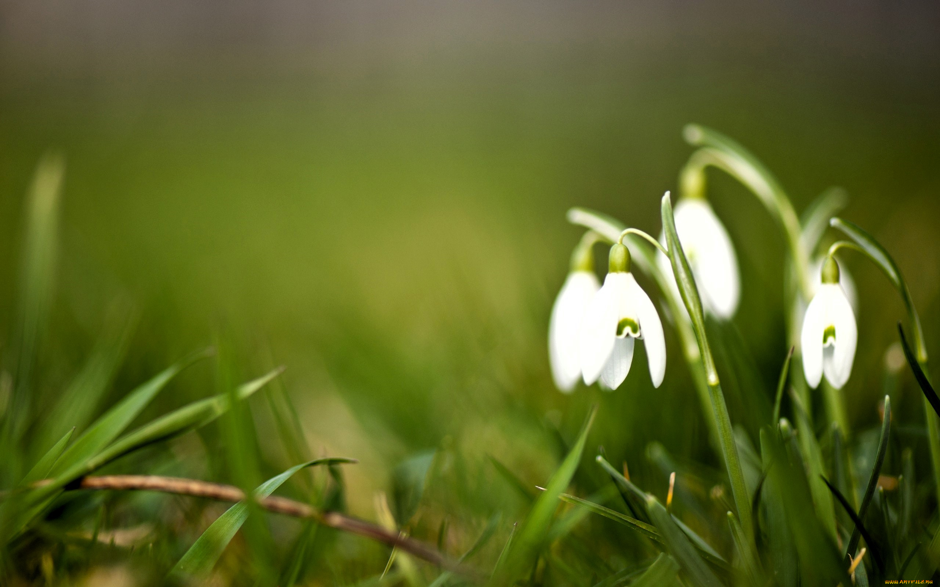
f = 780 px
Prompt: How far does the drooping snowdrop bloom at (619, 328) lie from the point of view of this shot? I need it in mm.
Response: 154 millimetres.

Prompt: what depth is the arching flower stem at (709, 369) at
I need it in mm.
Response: 142 millimetres.

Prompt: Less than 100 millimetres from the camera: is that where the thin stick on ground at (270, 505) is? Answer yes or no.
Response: No.

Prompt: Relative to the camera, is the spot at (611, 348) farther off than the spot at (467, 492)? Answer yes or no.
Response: No.

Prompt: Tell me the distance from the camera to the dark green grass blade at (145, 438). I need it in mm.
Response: 158 millimetres.

